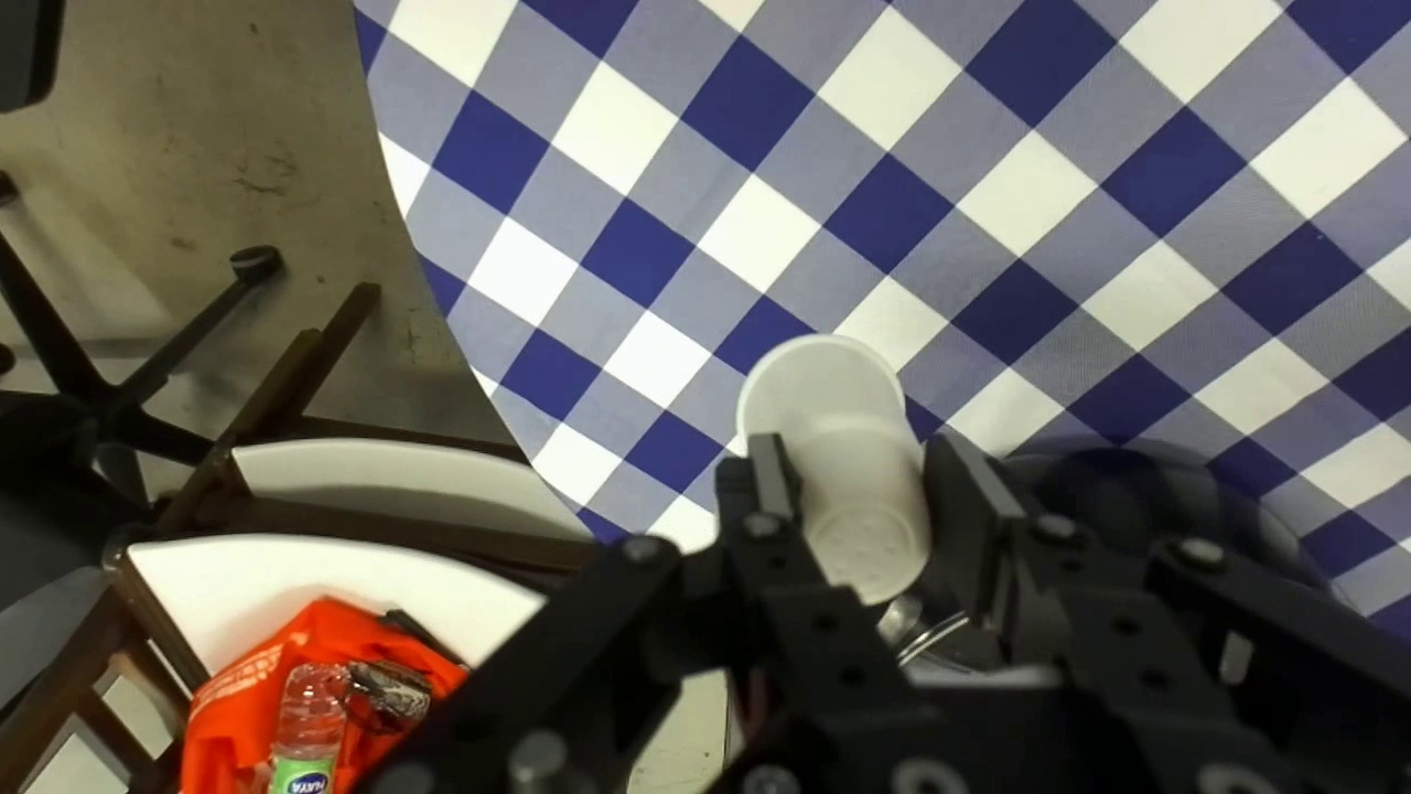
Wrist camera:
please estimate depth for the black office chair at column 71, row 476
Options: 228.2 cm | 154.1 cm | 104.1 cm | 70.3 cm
104.1 cm
